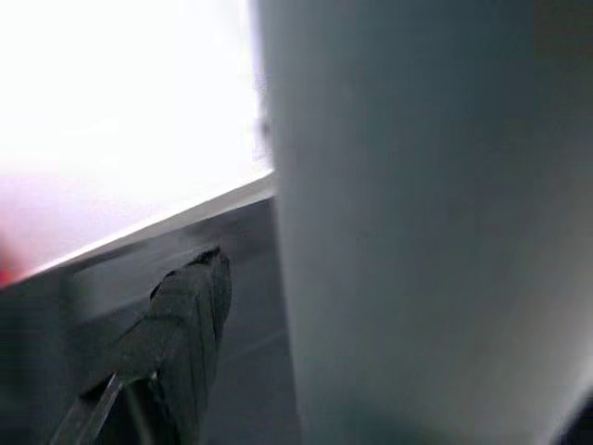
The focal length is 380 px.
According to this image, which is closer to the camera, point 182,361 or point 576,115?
point 576,115

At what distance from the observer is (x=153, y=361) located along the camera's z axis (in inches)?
2.37

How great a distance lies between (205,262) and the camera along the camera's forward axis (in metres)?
0.091

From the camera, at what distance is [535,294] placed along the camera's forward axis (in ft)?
0.204

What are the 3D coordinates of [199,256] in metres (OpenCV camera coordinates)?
(-0.026, 0.010, 0.099)

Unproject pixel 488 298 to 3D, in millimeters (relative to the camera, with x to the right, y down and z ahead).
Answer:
(33, 14, 64)

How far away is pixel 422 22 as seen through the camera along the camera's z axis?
4.8 cm

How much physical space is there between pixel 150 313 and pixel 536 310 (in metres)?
0.068

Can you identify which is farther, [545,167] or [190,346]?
[190,346]

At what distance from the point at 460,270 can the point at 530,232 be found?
0.040 ft

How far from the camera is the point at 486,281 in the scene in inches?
2.46

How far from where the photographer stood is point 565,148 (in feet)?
0.149

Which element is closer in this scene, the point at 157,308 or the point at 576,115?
the point at 576,115

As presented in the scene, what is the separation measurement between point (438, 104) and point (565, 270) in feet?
0.118

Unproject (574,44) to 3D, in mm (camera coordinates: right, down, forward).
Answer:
(32, -20, 44)

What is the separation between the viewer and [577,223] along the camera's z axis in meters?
0.057

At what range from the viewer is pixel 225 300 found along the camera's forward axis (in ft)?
0.305

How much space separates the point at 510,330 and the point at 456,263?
17 millimetres

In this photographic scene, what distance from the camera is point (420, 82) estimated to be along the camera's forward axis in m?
0.074

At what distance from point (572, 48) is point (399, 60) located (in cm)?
3.6
